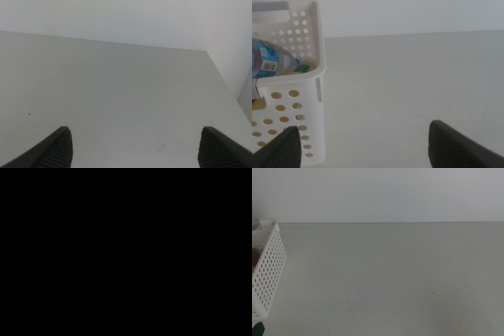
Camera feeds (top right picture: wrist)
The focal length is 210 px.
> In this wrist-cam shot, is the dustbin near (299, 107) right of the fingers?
No
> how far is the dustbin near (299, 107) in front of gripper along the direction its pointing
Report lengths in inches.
About 3.1 inches, forward only.
